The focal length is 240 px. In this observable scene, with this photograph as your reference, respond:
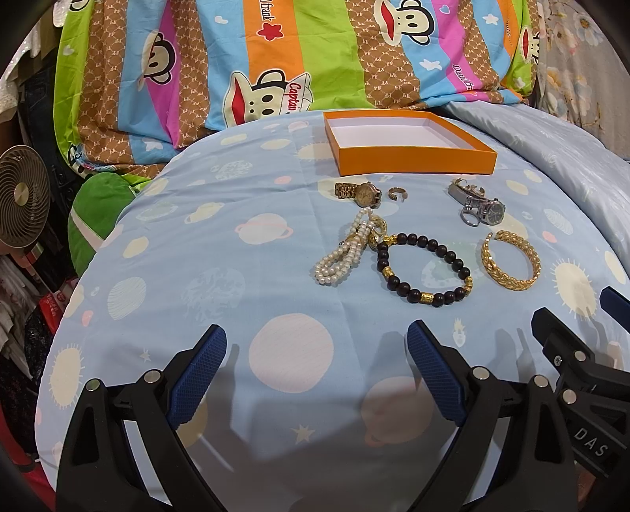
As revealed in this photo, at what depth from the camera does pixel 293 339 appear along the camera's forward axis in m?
0.131

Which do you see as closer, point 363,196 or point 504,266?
point 504,266

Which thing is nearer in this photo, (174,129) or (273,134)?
(273,134)

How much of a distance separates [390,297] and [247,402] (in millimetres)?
103

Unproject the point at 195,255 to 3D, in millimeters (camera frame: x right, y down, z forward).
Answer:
(-102, -1, 189)

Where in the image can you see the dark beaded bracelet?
(423,268)

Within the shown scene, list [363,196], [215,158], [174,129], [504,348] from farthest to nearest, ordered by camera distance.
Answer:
[174,129], [215,158], [363,196], [504,348]

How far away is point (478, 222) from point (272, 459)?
23.0 cm

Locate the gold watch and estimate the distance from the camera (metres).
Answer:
(359, 193), 0.215 metres

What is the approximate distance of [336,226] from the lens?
7.68 inches

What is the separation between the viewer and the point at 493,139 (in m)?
0.357

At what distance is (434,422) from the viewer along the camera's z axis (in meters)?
0.088

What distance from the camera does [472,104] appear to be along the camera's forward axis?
432mm

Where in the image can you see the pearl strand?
(342, 252)

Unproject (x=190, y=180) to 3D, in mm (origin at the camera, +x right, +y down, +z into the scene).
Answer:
(-176, -107, 300)

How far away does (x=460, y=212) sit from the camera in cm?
19.4

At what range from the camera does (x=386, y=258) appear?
0.162 meters

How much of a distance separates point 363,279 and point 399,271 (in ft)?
0.084

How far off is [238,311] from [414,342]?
10.6 cm

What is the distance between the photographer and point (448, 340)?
4.60 inches
